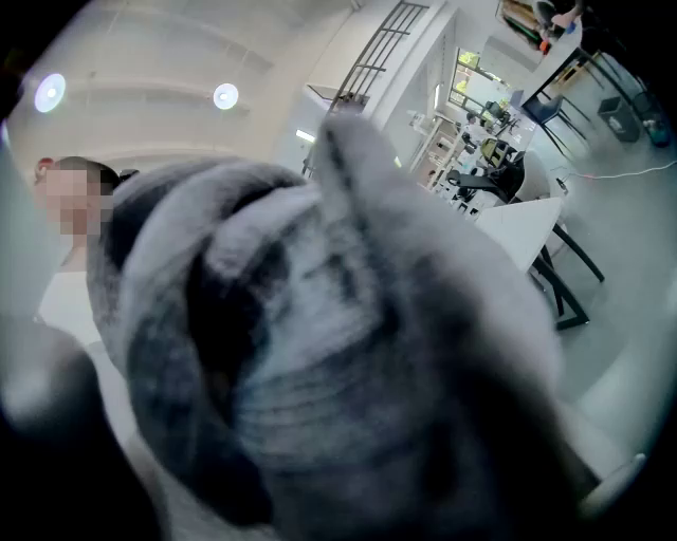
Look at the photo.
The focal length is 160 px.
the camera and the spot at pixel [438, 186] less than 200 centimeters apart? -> no
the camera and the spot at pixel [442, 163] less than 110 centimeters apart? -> no
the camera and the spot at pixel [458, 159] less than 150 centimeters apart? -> no
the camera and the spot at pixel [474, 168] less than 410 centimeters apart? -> yes
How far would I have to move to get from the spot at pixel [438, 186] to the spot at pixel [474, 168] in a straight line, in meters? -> 0.824
